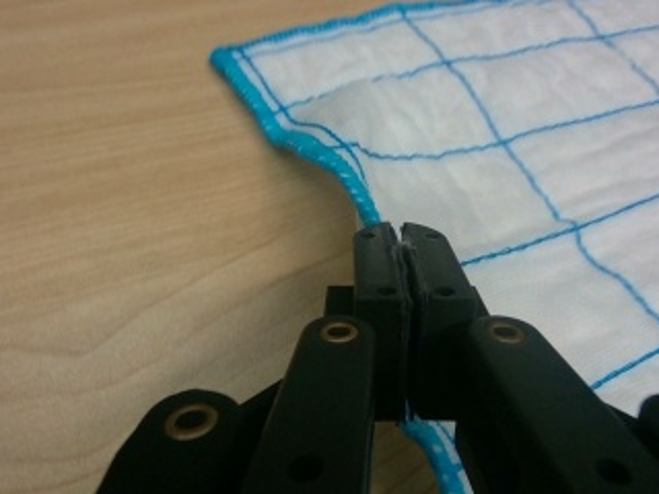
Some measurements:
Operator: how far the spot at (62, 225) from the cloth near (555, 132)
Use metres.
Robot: Straight line: 0.182 meters.
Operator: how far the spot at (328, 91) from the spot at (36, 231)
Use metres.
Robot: Straight line: 0.112 meters.
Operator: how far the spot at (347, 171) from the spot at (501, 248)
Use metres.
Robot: Straight line: 0.058 meters.
